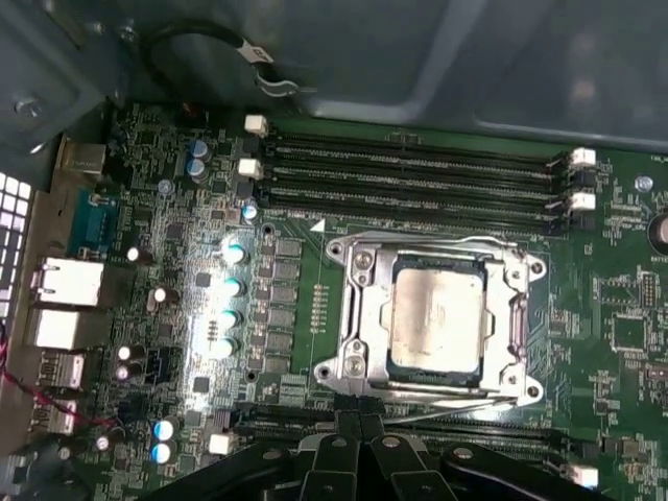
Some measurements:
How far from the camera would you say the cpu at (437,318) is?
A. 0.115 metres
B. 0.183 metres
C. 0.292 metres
B
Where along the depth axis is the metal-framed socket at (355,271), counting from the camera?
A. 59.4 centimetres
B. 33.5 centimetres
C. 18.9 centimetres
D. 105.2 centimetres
C
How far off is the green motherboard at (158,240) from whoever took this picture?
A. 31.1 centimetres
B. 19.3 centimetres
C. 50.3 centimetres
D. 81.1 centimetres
B
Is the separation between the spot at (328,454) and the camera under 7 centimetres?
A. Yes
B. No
B
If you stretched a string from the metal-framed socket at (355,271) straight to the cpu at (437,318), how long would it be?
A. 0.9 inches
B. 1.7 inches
B
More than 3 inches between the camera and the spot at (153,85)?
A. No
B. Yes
B
